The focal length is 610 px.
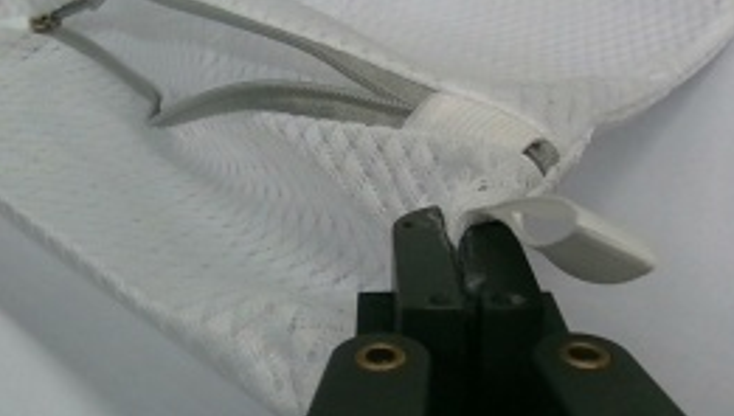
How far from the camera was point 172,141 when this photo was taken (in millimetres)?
234

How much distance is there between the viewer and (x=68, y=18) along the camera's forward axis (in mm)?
282

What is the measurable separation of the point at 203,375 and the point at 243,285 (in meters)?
0.028

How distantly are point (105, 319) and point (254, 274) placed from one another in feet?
0.167

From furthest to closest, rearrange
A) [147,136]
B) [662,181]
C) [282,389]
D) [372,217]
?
[147,136], [662,181], [372,217], [282,389]

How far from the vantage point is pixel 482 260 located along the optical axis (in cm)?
9.0

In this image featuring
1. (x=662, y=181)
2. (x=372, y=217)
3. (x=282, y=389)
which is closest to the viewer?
(x=282, y=389)

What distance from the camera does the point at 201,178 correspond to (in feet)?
0.709

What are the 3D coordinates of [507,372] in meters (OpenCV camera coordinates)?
(0.019, 0.022, 0.078)

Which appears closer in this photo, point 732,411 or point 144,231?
point 732,411

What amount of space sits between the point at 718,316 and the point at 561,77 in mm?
110

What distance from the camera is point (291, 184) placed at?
19.3 cm

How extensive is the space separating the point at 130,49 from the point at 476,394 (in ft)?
0.784

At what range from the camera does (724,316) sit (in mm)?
170

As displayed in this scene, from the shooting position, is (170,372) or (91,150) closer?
(170,372)

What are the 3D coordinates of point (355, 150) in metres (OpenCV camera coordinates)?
(-0.003, -0.016, 0.171)

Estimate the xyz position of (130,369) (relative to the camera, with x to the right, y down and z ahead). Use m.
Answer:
(-0.069, 0.048, 0.181)

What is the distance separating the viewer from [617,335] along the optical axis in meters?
0.170

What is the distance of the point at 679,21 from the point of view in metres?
0.253

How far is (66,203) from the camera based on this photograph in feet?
0.672

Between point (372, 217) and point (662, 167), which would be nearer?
point (372, 217)

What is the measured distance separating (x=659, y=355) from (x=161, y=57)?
21.9cm

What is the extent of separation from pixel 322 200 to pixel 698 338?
11.7cm
